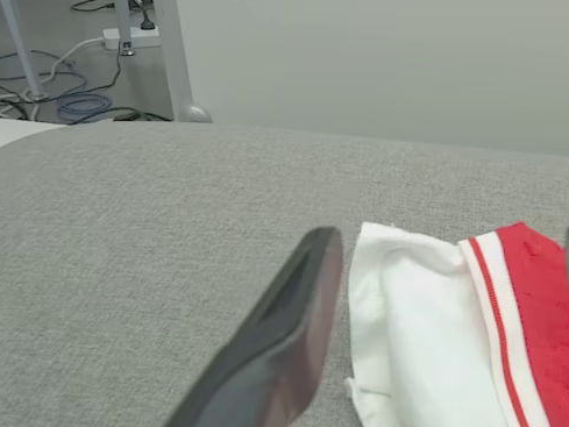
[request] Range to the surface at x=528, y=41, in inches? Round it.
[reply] 22
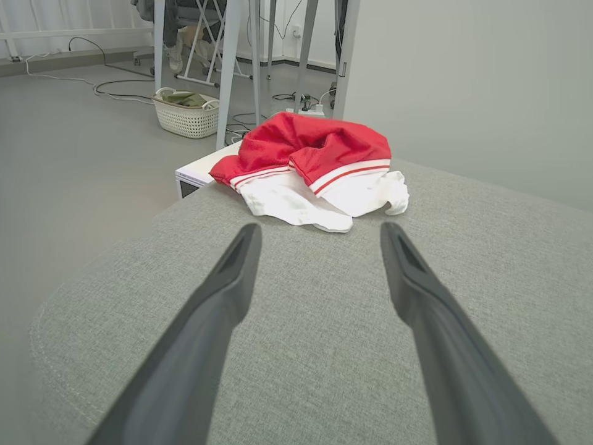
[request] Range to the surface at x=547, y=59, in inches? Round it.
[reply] 20
